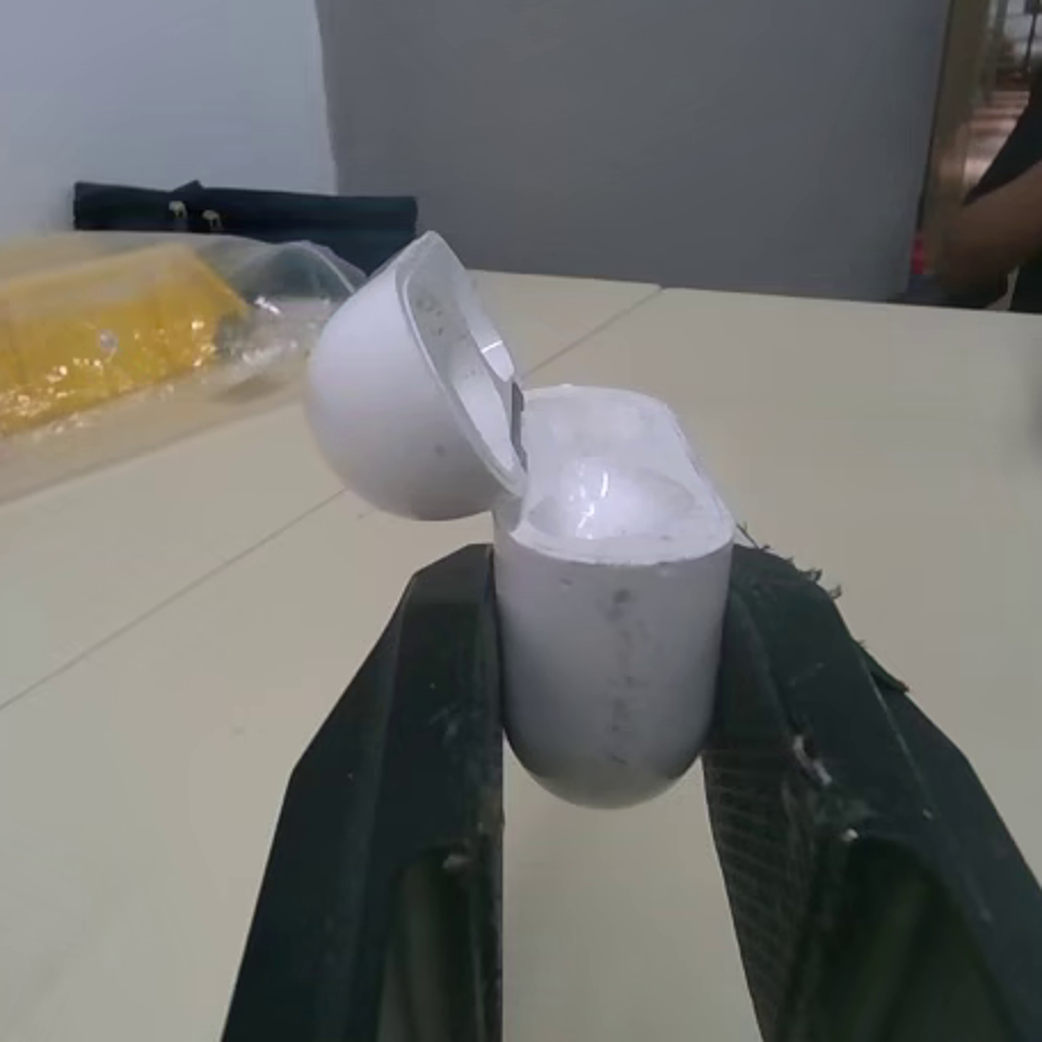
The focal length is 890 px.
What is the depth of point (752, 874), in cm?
7.0
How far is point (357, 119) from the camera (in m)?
0.891
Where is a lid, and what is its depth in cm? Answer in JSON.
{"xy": [412, 369], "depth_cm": 7.1}
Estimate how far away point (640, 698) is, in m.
0.076
